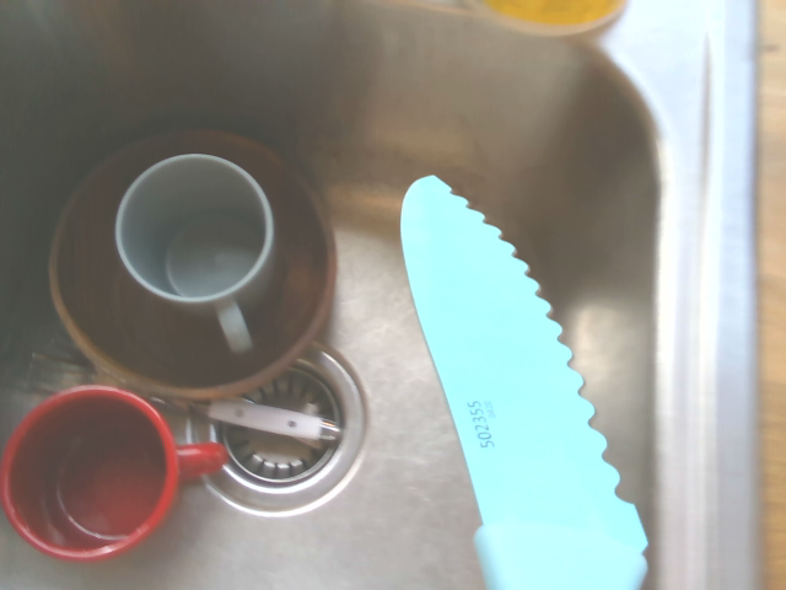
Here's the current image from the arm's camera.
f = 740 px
Query: How wide must the gripper open to fit around the brown bowl in cm? Round it.
Result: 17 cm
Query: Camera distance of the drain in cm? Round it.
Result: 50 cm
